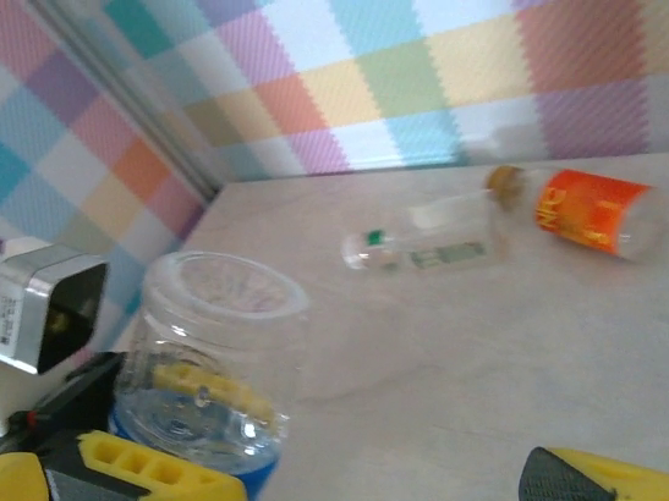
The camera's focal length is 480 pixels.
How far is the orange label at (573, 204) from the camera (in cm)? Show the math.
Real size: about 7.0 cm
Endpoints: (540, 195), (622, 217)
Size in the image = sqrt((622 - 540)^2 + (217 - 195)^2) = 85 px
Distance from the camera = focal length * real size / size in the image = 480 * 7.0 / 85 = 39.5 cm
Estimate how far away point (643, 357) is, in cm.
35.6
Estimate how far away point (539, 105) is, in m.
0.48
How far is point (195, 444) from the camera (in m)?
0.19
